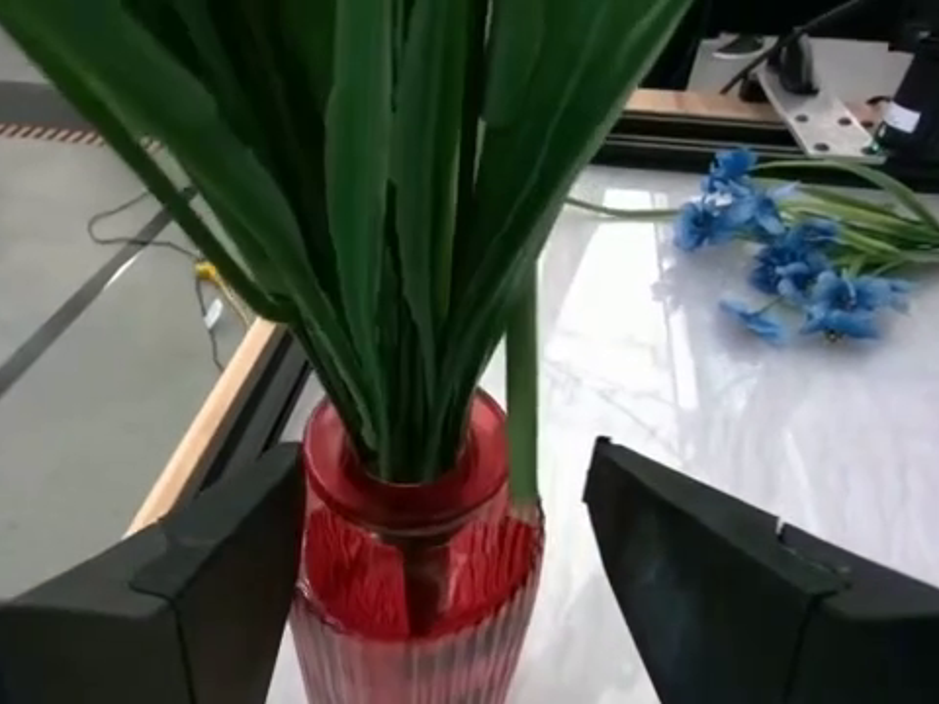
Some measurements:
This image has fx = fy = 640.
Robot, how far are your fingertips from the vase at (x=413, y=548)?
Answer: around 1.8 centimetres
